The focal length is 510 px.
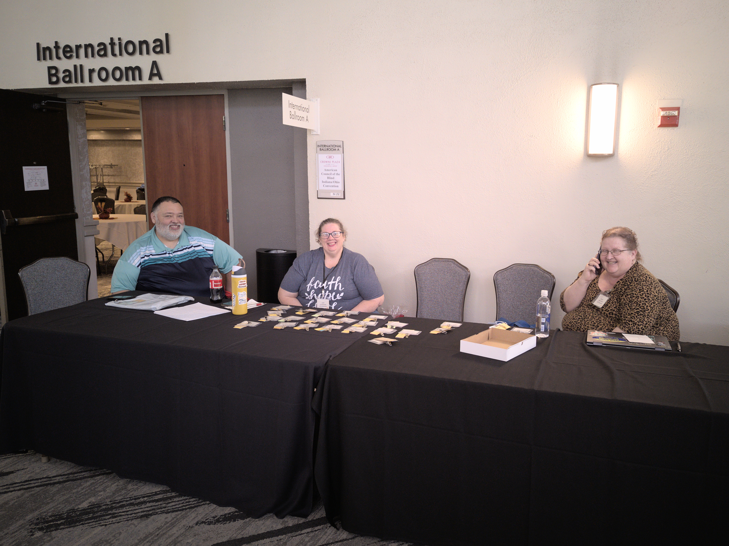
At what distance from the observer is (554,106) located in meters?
3.71

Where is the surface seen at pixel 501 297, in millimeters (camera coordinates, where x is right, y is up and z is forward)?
(1029, -184, 3867)

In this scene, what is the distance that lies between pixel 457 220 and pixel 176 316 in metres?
2.27

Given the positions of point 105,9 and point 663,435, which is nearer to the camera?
point 663,435

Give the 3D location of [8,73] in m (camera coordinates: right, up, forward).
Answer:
(-3.41, 1.92, 4.91)

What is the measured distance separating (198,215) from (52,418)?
2.85 m

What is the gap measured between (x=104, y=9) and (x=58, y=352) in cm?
352

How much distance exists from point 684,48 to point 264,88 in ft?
11.0

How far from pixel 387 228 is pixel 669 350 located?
8.19 ft

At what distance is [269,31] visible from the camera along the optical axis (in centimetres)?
427

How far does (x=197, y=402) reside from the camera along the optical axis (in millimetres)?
2305

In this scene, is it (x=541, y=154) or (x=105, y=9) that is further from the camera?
(x=105, y=9)

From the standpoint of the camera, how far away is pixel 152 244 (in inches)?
142

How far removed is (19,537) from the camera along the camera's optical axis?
7.16 feet

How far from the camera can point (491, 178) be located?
395 centimetres

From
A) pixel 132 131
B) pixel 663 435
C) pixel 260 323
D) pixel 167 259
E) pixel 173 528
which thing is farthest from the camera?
pixel 132 131

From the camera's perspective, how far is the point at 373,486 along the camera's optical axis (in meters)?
2.06

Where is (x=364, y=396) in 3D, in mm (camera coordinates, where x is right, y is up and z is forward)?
(-2, -487, 2021)

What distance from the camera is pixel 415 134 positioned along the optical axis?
13.4 feet

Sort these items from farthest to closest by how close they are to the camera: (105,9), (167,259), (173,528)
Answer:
(105,9)
(167,259)
(173,528)

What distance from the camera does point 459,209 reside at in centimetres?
406

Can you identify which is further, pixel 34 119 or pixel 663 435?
pixel 34 119

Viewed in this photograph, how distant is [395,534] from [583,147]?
2932mm
